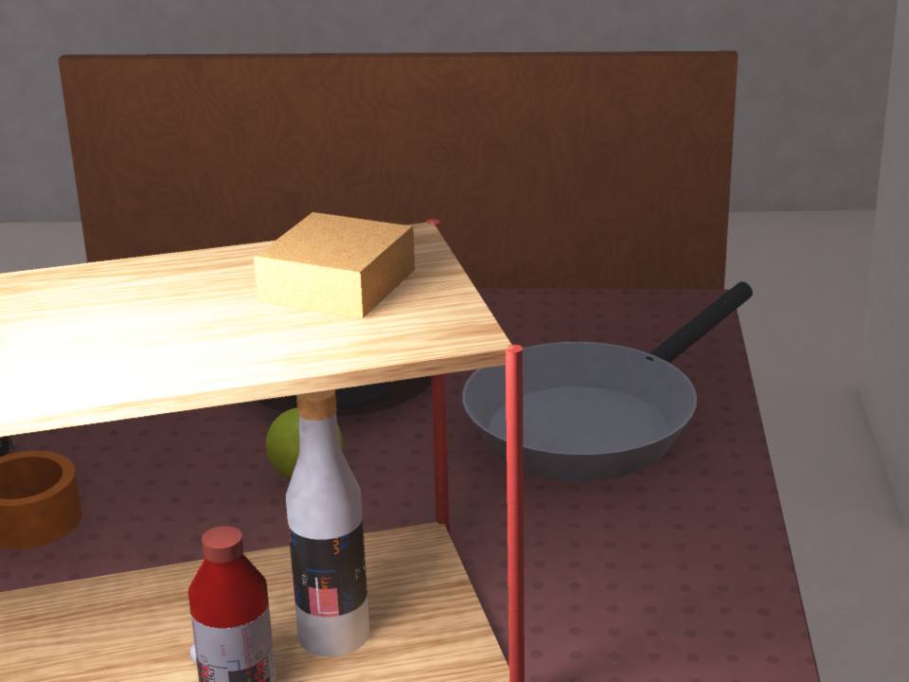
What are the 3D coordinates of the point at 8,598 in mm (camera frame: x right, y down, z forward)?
(-390, 225, 1356)

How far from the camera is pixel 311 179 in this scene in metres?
2.08

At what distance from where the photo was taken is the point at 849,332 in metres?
3.83

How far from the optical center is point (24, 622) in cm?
132.3

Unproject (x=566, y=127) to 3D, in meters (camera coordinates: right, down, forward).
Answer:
(0.146, -0.279, 2.024)

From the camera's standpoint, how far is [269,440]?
4.975ft

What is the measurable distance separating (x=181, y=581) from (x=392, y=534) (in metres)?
0.20

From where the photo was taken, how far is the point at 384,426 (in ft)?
5.35

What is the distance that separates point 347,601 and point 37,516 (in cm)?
35.4

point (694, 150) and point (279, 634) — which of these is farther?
point (694, 150)

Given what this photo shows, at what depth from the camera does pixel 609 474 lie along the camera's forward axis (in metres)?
1.52

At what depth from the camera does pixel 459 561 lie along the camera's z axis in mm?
1388

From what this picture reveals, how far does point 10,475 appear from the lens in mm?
1503

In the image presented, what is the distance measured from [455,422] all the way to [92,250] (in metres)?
0.75

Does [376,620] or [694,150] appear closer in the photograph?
[376,620]

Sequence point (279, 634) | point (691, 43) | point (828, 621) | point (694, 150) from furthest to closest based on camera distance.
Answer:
point (691, 43)
point (828, 621)
point (694, 150)
point (279, 634)

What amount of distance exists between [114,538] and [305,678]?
0.990 feet

